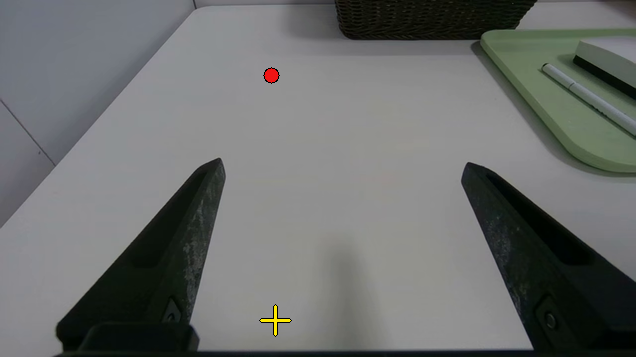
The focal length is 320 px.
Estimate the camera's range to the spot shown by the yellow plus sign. Its depth is about 170 mm.
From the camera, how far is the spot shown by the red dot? The camera is 365 mm from the spot shown by the red dot.
